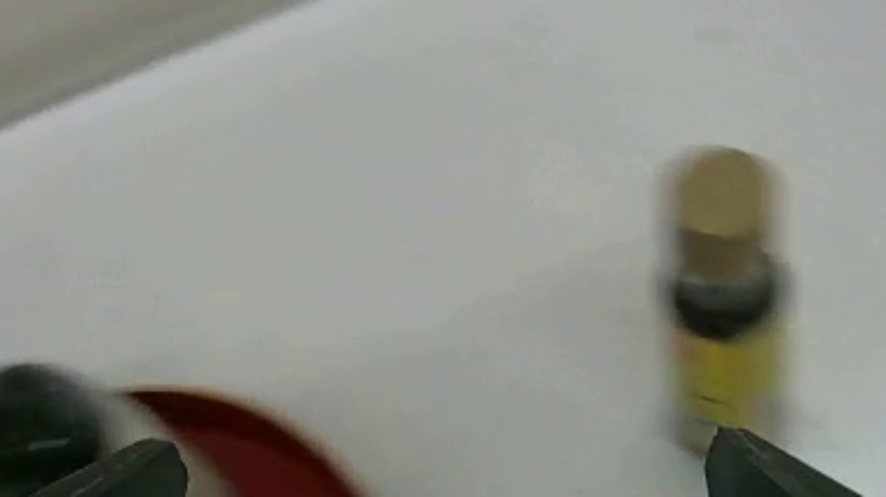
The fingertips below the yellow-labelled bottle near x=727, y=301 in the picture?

yes

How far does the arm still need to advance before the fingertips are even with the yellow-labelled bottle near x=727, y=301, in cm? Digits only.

9.1

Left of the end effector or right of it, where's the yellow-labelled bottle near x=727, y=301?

right

